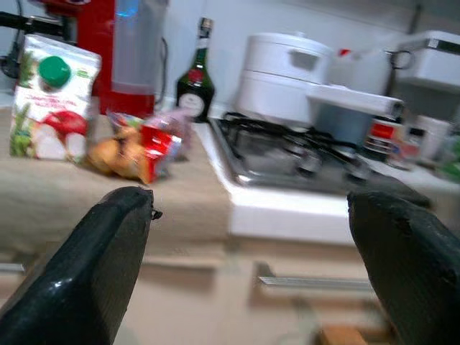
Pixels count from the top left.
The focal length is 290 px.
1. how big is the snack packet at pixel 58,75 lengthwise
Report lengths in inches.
It measures roughly 4.7 inches.
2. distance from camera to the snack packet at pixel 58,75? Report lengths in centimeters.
Its depth is about 28.8 centimeters.
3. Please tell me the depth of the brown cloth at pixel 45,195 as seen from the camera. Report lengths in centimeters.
Around 25.8 centimeters.
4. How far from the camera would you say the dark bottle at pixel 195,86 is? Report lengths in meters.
0.681 meters from the camera.
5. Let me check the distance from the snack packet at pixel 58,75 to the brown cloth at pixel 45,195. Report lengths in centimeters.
About 12.1 centimeters.
